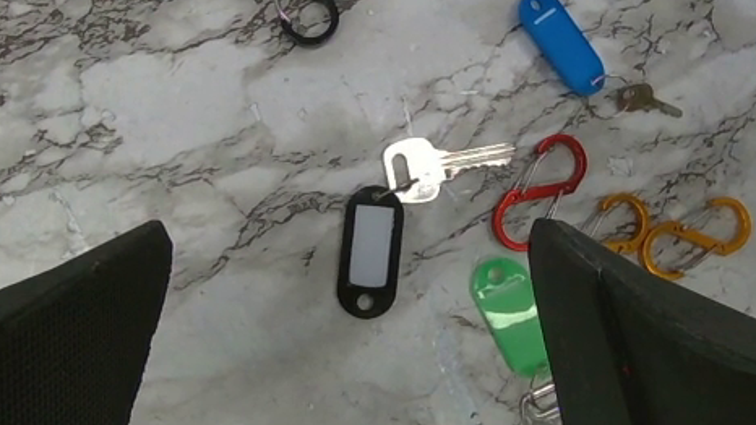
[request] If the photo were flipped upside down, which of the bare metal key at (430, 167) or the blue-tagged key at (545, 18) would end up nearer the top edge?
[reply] The bare metal key
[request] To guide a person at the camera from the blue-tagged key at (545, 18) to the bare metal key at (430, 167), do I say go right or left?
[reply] Left
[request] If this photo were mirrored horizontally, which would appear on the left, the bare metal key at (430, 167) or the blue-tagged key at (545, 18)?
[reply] The blue-tagged key
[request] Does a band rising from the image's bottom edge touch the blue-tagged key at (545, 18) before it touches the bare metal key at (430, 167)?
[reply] No
